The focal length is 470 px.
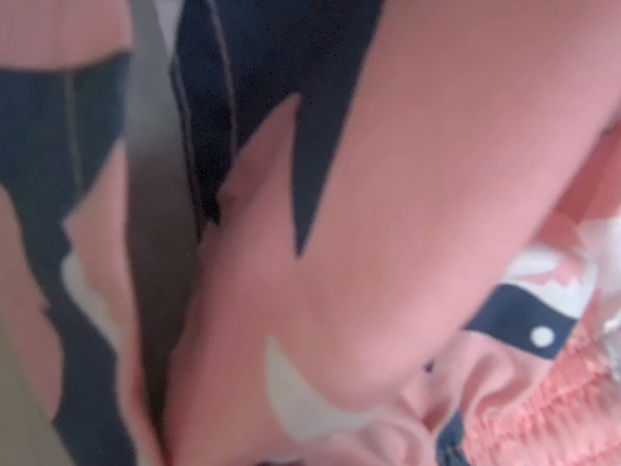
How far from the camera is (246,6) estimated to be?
3.30 inches

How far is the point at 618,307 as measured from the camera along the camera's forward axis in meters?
0.108

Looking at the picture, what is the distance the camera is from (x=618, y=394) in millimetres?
109

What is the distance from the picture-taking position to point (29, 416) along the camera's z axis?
88 millimetres

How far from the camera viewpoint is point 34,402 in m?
0.089

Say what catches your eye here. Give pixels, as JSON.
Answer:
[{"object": "waistband", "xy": [562, 426]}]
